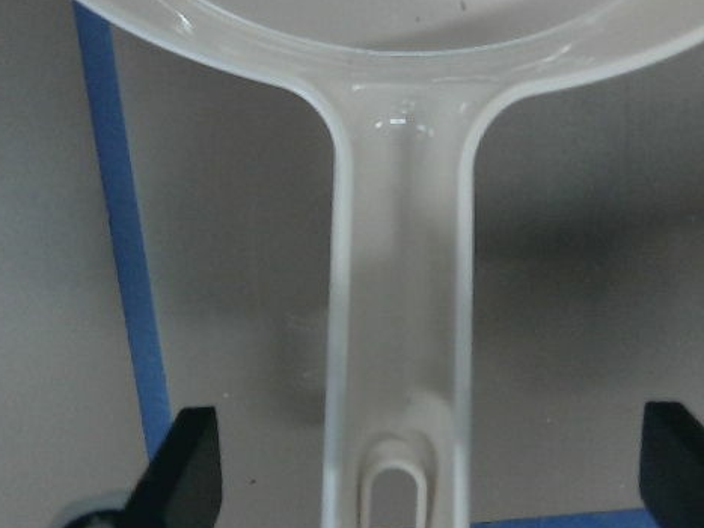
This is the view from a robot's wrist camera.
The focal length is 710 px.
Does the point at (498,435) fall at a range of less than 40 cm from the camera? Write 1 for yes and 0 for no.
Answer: 1
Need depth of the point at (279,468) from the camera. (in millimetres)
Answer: 243 mm
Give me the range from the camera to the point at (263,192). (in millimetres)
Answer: 222 mm
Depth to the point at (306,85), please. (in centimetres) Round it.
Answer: 16 cm
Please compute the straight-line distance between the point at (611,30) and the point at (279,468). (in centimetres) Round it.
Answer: 17 cm
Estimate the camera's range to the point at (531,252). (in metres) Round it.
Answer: 0.22 m
